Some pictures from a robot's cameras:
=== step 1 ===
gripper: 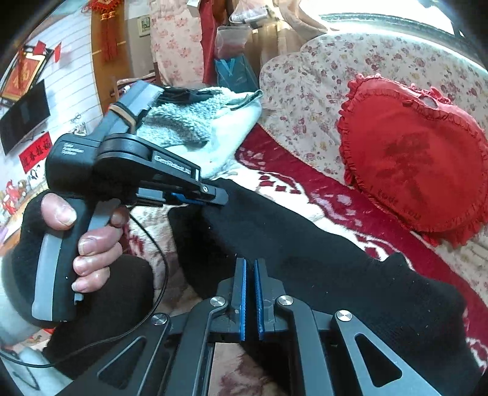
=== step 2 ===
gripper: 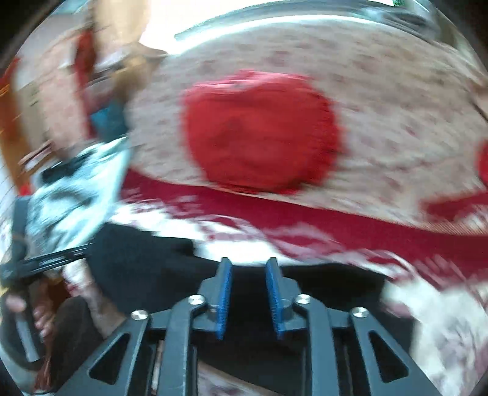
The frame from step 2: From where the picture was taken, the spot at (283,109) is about 333 mm away.
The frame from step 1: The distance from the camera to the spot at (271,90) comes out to 683 mm.
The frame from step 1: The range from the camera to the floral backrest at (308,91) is 530 mm.
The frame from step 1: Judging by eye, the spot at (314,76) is 513 mm from the camera.
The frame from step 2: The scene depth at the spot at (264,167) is 419 mm.
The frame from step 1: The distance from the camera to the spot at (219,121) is 462 mm.
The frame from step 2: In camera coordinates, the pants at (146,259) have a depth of 267 mm.
